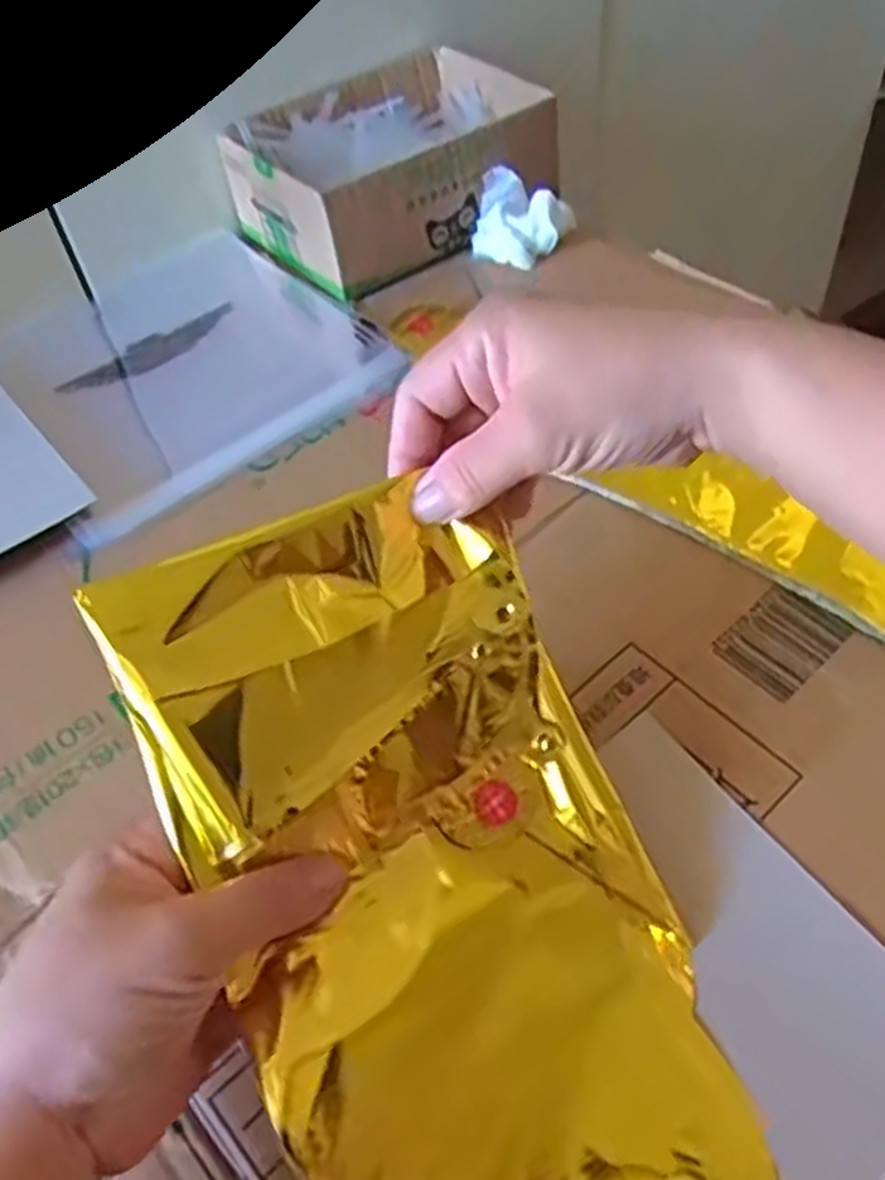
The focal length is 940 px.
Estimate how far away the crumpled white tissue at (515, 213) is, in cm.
58.9
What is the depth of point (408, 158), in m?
0.583
